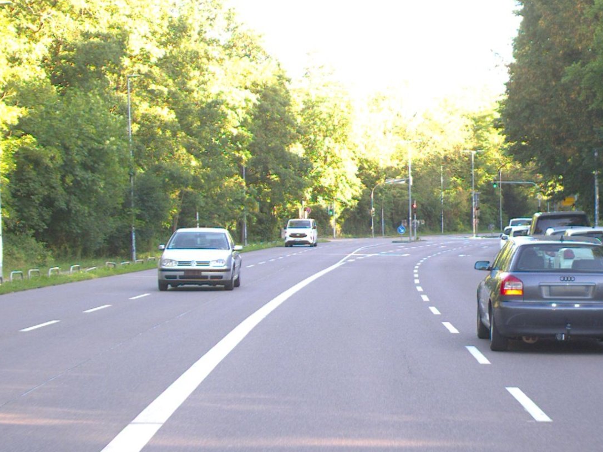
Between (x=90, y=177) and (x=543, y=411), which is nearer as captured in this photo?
(x=543, y=411)

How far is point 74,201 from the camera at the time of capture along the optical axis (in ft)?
252

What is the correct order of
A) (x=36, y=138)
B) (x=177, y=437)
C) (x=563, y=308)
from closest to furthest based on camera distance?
1. (x=177, y=437)
2. (x=563, y=308)
3. (x=36, y=138)

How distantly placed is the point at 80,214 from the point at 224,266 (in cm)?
3513

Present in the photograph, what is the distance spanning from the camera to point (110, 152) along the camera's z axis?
76.8 metres

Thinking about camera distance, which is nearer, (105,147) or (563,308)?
(563,308)

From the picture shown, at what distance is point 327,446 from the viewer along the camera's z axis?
12865mm

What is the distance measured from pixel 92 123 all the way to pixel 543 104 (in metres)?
17.3

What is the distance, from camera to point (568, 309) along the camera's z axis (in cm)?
2129

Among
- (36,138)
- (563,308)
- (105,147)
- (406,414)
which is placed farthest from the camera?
(105,147)

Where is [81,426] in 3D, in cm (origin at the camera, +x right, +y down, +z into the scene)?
(-162, 147, 1406)

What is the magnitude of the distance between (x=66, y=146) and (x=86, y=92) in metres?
7.24

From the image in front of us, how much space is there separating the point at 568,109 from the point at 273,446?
54.6 m

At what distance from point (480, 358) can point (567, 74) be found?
47.3 meters

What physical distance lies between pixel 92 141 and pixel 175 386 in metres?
57.4

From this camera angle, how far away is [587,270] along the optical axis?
70.0 ft

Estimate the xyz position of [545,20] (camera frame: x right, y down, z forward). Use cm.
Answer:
(921, -774, 7179)

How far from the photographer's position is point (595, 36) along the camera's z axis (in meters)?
66.7

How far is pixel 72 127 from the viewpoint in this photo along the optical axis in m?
73.6

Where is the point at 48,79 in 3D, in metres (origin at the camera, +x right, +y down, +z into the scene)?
(-10.46, -6.03, 79.21)

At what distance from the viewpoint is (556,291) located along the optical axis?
70.1 ft

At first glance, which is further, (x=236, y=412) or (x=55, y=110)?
(x=55, y=110)

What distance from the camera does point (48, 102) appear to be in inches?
2905
